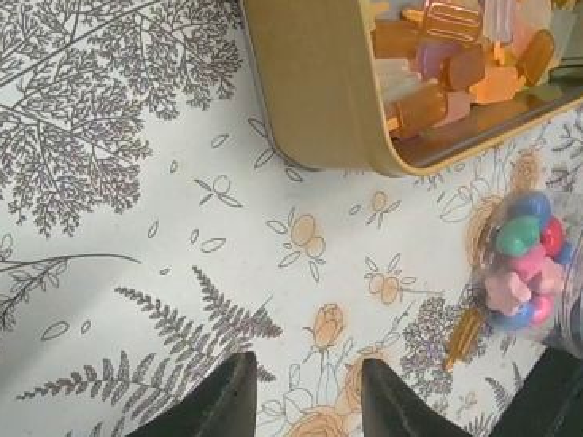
From the end effector fingertips to the jar at pixel (567, 277) it is 20.4 centimetres.
